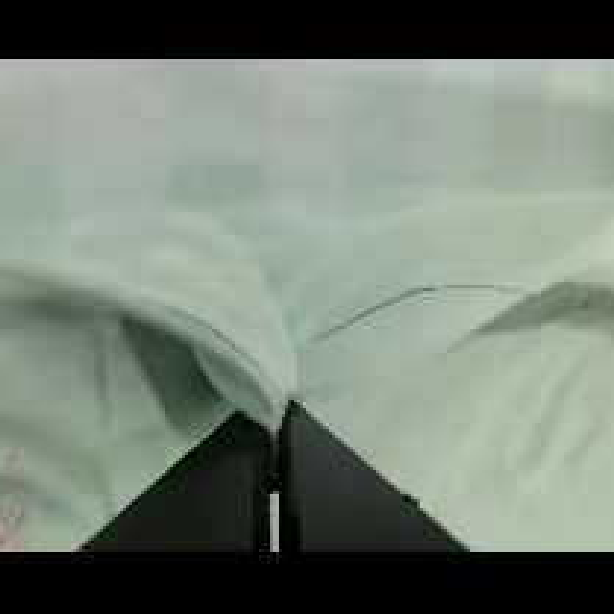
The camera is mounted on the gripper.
What distance is pixel (453, 89) from the camera at?
=> 30.9 centimetres
What's the z-distance of pixel (192, 107) from the camera?
=> 25.1 centimetres
Could you estimate how far pixel (289, 251) is from the camera?
=> 28.4 centimetres
From where this photo was taken, how far away is pixel (462, 130)?
=> 31.7 centimetres
Camera-to-pixel (415, 136) range?
=> 30.4 centimetres
Estimate, in the real 3D scene, the distance from pixel (462, 130) to pixel (453, 89).
=> 1.8 centimetres
Checking: how far is pixel (289, 251) from pixel (415, 136)?
=> 7.6 centimetres
distance pixel (192, 107) and pixel (389, 95)
=> 8.7 centimetres
